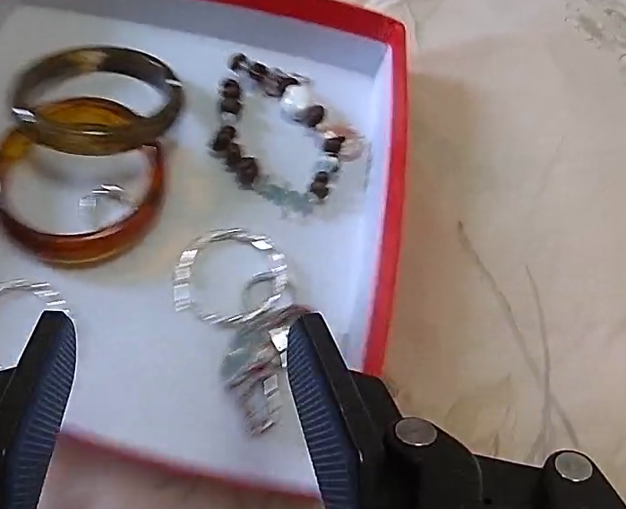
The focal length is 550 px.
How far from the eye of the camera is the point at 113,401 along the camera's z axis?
179 millimetres

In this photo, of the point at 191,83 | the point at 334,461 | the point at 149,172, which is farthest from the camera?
the point at 191,83

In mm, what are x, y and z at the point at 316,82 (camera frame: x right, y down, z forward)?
(3, -80, 253)

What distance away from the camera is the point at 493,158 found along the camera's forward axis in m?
0.244

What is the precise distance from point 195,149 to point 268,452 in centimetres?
12.8

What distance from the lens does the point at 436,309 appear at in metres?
0.209

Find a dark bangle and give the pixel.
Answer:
[97, 86]

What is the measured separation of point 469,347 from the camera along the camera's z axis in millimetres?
203

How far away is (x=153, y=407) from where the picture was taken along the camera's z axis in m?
0.181

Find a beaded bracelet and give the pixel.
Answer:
(288, 133)

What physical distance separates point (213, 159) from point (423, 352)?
116 mm

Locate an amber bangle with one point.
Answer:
(77, 191)

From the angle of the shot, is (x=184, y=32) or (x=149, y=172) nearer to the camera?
(x=149, y=172)

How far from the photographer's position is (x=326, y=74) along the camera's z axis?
10.09 inches

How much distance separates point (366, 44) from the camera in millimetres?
251

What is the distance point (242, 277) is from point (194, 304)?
2.1 centimetres

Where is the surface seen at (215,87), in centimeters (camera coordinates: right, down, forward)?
(-4.4, -7.7, 24.4)

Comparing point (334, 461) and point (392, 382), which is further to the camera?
point (392, 382)

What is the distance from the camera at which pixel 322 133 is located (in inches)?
9.38

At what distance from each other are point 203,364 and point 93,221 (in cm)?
7.1
